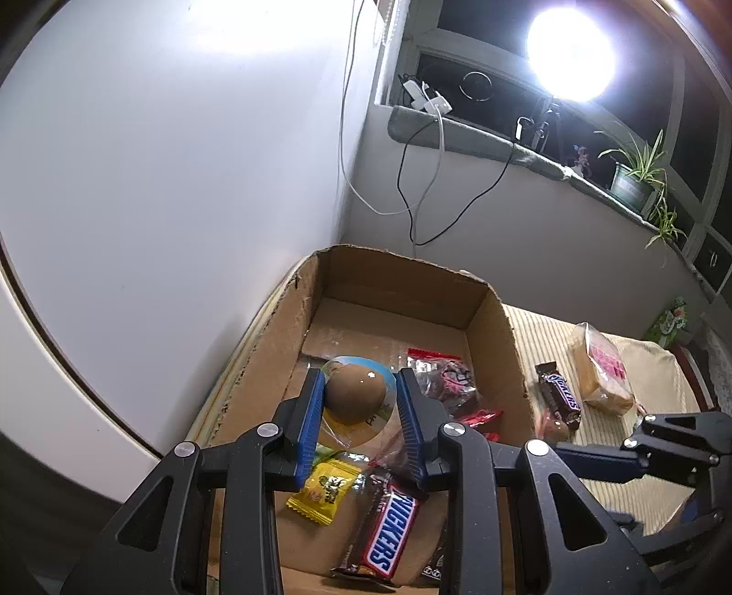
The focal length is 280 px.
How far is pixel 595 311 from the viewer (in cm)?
65.7

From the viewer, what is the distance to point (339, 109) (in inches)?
12.63

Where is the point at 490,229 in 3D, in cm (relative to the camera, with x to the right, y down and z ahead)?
(30.5, -17.7, 59.8)

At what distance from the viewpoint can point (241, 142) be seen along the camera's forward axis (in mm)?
151

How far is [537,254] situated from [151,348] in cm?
75.6

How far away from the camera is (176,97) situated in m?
0.08

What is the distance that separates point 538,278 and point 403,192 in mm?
423

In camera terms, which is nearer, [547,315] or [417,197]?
[417,197]

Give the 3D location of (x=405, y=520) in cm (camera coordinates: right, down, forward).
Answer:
(2.5, 11.9, 12.2)

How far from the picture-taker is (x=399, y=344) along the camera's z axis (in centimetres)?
25.1

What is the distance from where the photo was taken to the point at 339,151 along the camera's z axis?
396 millimetres

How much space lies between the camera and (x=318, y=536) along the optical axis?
0.404 ft

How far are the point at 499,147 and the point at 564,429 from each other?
541 millimetres

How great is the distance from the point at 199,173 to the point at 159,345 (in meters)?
0.10

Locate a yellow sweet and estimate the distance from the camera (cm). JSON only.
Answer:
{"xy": [325, 490], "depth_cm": 13.8}

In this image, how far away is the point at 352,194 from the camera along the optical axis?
0.61 meters

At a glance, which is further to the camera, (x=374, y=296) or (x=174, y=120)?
(x=374, y=296)

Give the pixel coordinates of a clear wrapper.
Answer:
(355, 394)

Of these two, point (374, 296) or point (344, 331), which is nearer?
point (344, 331)
